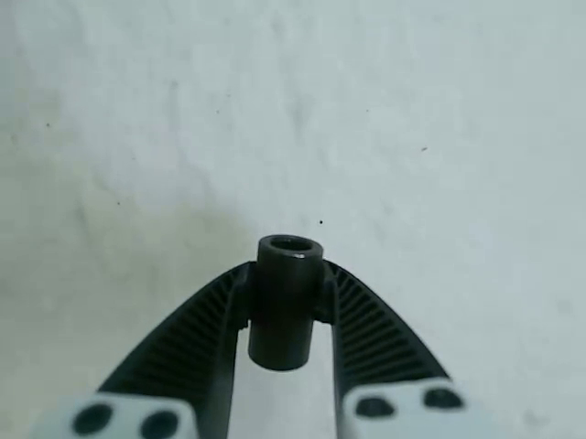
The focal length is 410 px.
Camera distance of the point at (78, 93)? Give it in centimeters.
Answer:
15.7
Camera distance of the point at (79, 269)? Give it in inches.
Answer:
6.2
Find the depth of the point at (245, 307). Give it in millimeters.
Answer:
118
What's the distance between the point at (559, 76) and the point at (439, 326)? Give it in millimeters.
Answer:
114
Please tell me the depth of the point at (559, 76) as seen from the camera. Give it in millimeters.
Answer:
171
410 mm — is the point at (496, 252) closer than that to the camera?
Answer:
Yes
